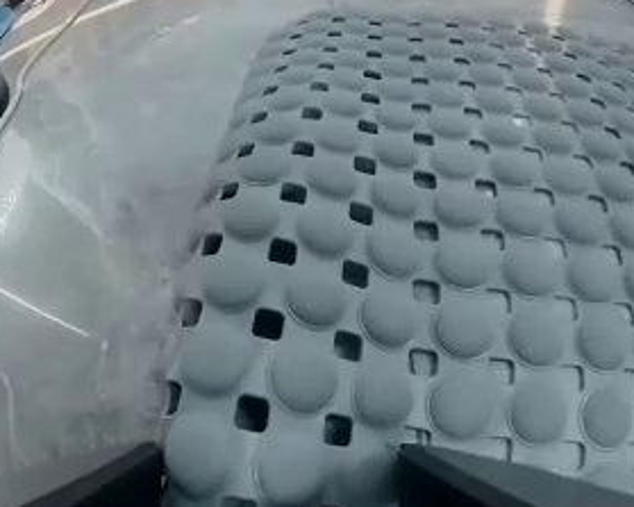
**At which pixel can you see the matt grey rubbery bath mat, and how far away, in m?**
(576, 294), 0.121 m

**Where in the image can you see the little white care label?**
not in this picture

